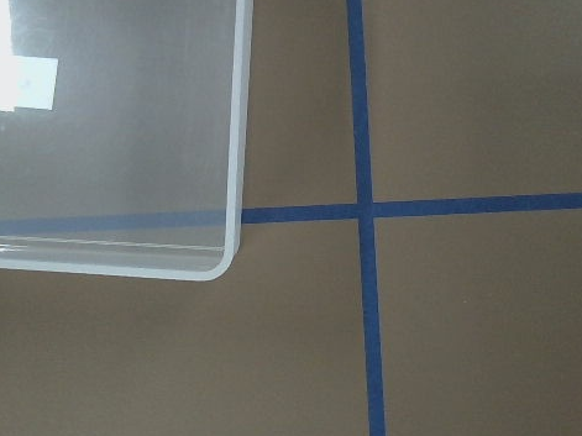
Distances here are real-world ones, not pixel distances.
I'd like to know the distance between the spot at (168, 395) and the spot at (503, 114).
Around 28.1 cm, point to point.
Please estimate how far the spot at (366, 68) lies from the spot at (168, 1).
Best guess: 14.0 cm.
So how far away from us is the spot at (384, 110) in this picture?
Looks like 37.7 cm.
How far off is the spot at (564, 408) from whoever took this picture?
It's about 36.1 cm away.
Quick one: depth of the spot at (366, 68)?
It's roughly 37.9 cm from the lens.
